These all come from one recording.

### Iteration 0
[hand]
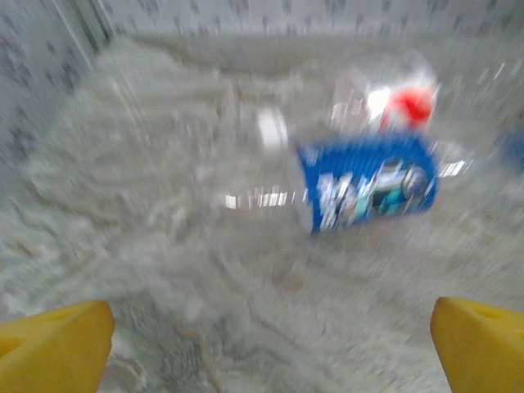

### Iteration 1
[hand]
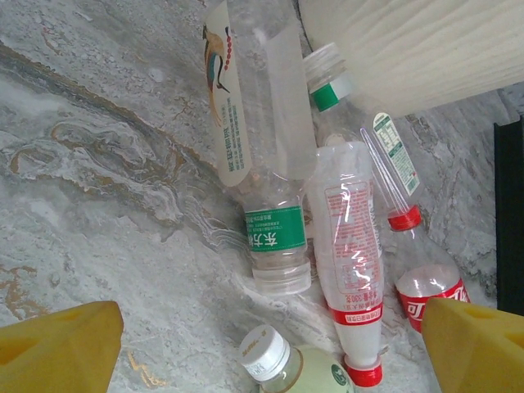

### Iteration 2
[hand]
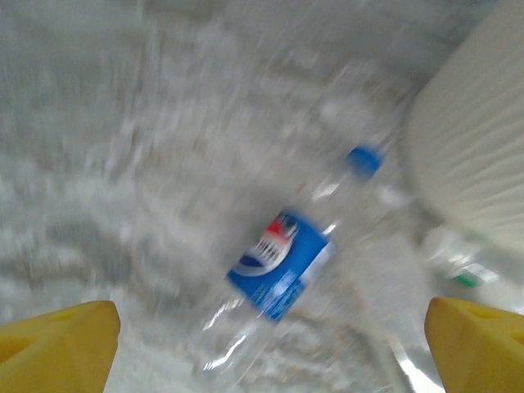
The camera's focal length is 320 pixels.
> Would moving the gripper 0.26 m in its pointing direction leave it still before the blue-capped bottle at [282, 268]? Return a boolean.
False
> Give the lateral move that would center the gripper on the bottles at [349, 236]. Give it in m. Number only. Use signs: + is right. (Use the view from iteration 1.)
+0.060
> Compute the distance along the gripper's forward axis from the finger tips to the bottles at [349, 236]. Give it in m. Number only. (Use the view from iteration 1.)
0.138
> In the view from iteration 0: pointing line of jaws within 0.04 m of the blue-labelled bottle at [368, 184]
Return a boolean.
False
